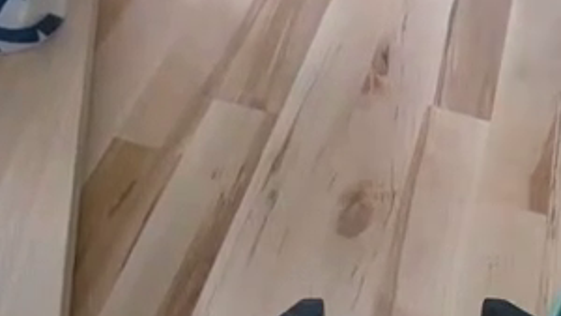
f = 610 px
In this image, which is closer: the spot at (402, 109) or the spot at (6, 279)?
The spot at (6, 279).
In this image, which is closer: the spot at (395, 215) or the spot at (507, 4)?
The spot at (395, 215).
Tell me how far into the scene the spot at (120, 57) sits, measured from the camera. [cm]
42.6 cm.
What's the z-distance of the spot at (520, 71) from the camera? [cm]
42.5 cm.
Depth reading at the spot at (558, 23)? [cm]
45.8 cm.
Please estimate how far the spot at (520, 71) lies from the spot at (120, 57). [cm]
27.7 cm.
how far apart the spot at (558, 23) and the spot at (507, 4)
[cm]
4.2 cm.
